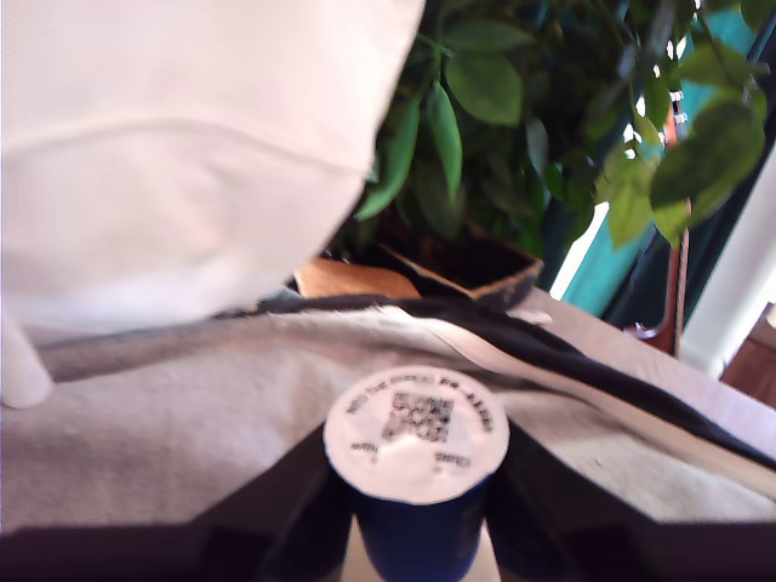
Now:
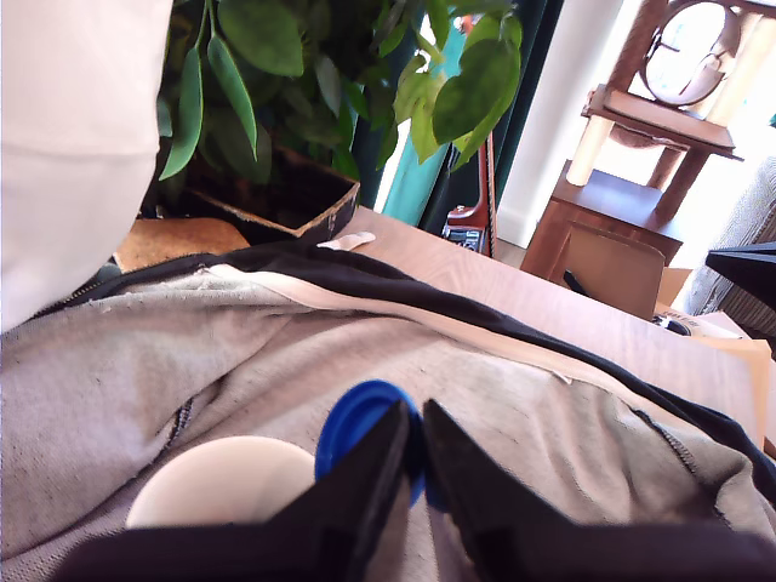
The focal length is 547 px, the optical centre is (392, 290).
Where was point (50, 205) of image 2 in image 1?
[261, 200]
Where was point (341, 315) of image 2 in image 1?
[507, 383]
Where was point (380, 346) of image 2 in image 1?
[548, 426]
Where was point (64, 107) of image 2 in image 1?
[296, 107]
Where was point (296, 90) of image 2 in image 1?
[499, 156]
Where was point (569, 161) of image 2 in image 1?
[771, 304]
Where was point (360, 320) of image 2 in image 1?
[528, 392]
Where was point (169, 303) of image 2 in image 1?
[338, 330]
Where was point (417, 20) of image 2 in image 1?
[633, 102]
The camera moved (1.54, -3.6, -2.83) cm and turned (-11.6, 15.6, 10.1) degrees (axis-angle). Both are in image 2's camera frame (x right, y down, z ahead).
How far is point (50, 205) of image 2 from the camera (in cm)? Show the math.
In image 1: (261, 200)
Lens distortion: small
With the camera's turn undone = (261, 200) rotated by (11.6, -15.6, -10.1) degrees = (47, 106)
Shift in y = 106 - 205 = -99 px
Pixels from centre = 106 - 290 = -184 px
Depth = (focal length × move down - pixels from centre × move ahead) / shift = (547 × (-3.6) - (-184) × (-2.83)) / (-99) = (-1969.2 - 520.72) / (-99) = -2489.92 / (-99) = 25.2 cm
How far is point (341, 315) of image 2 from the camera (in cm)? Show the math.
In image 1: (507, 383)
Lens distortion: small
With the camera's turn undone = (507, 383) rotated by (11.6, -15.6, -10.1) degrees = (361, 263)
Shift in y = 263 - 315 = -52 px
Pixels from centre = 263 - 290 = -27 px
Depth = (focal length × move down - pixels from centre × move ahead) / shift = (547 × (-3.6) - (-27) × (-2.83)) / (-52) = (-1969.2 - 76.41) / (-52) = -2045.61 / (-52) = 39.3 cm
